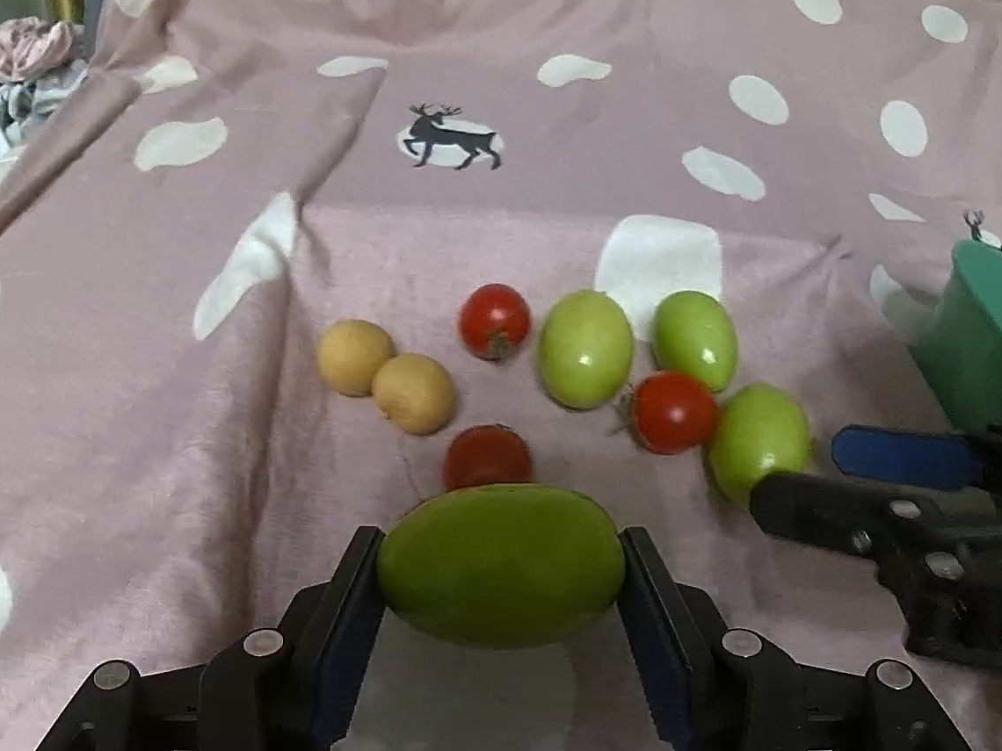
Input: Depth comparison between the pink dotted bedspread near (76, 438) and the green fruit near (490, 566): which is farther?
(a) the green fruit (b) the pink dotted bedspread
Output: b
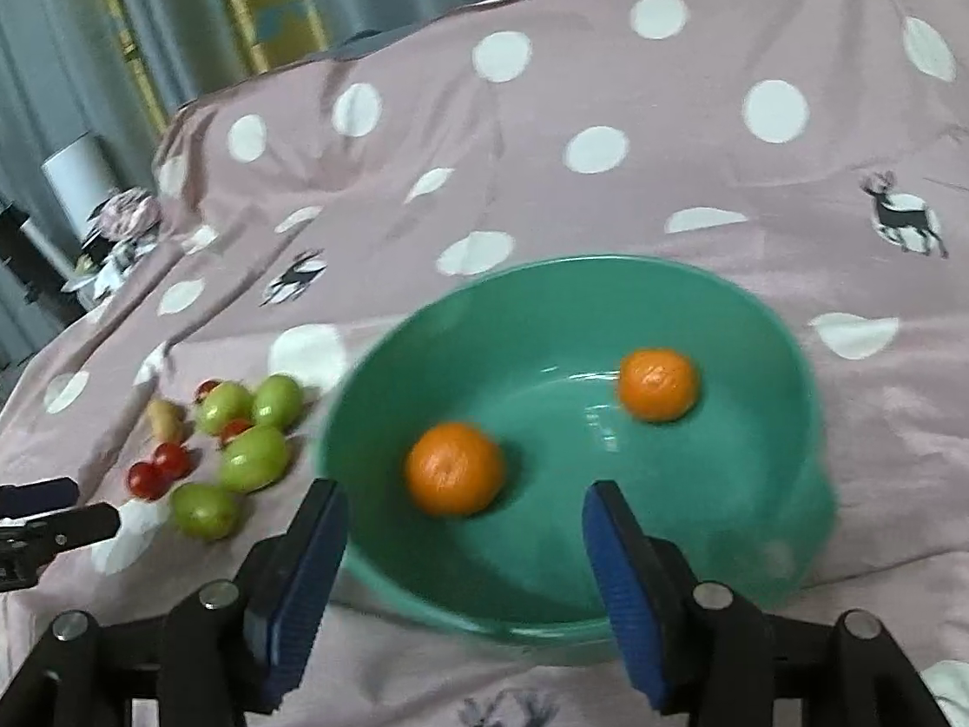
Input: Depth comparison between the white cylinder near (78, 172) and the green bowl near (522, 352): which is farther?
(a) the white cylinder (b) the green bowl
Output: a
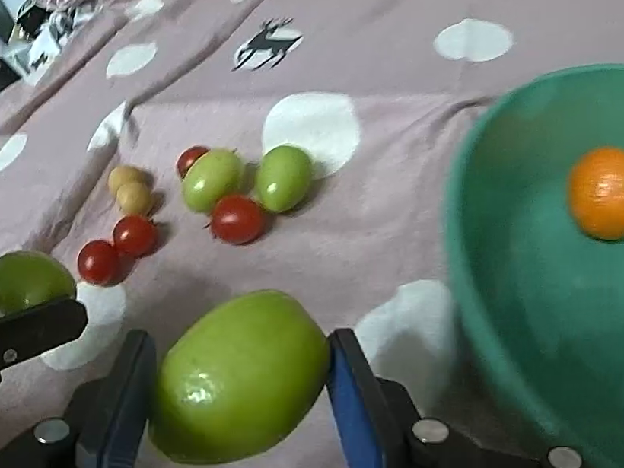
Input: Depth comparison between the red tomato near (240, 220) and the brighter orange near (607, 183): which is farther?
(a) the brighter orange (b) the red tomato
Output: b
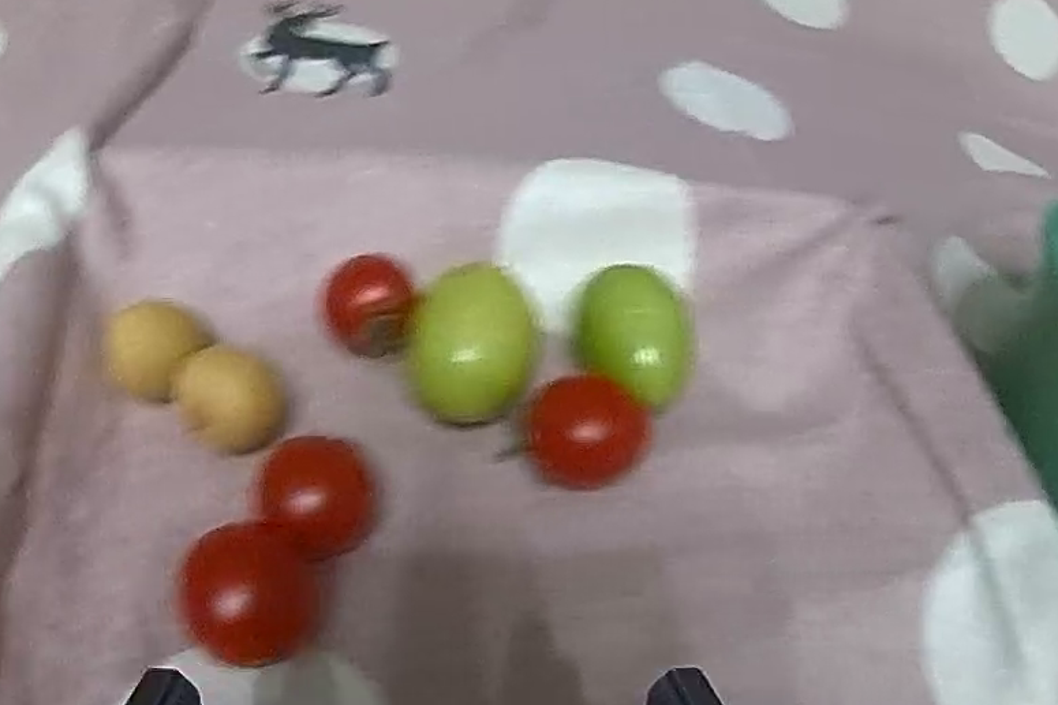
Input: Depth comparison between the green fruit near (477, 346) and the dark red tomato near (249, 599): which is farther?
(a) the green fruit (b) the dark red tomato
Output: a
